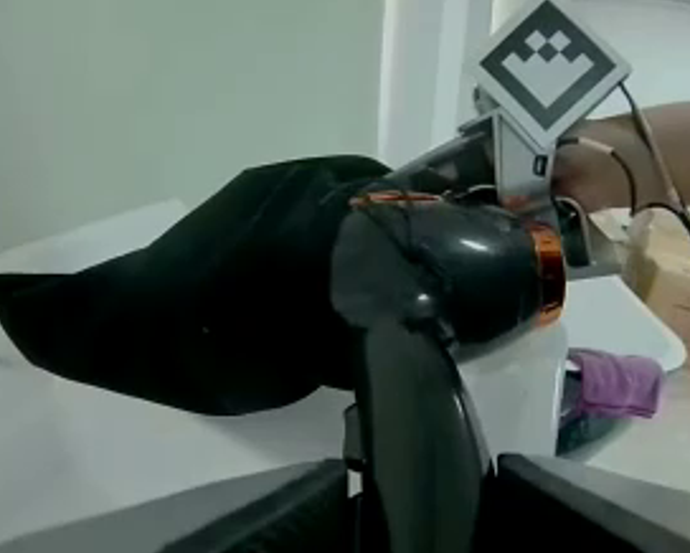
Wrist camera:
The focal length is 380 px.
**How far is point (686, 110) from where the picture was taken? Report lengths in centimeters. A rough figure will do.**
Maybe 18 cm.

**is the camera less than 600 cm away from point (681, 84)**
Yep

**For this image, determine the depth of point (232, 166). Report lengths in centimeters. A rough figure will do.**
Maybe 75 cm.

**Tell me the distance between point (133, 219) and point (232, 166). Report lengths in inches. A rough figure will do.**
Best guess: 12 in.

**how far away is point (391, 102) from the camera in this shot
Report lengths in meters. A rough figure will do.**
Roughly 1.11 m.

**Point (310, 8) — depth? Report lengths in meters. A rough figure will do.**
0.78 m.

